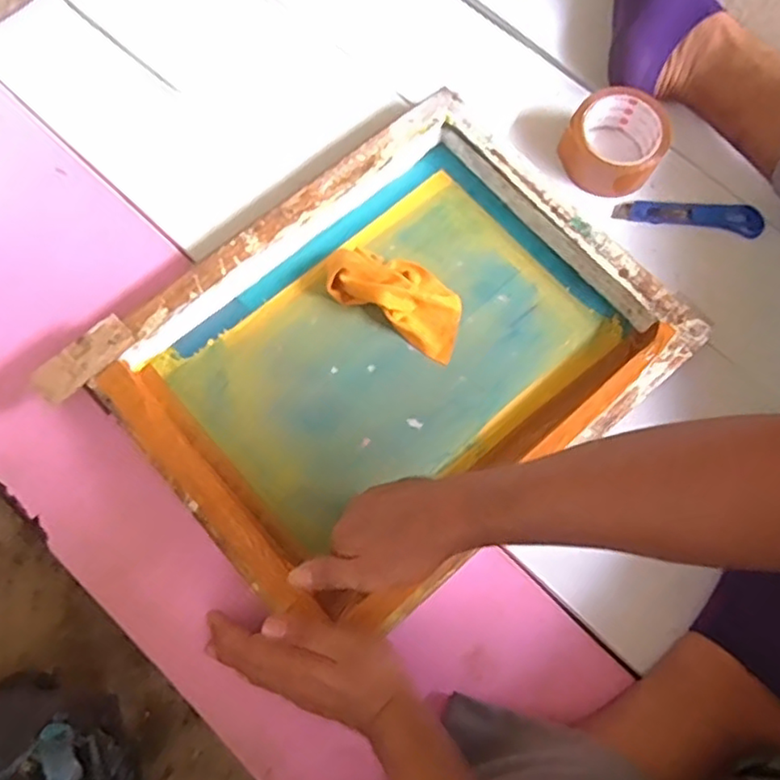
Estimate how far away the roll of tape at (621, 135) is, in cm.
67.2
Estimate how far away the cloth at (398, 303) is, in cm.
62.0
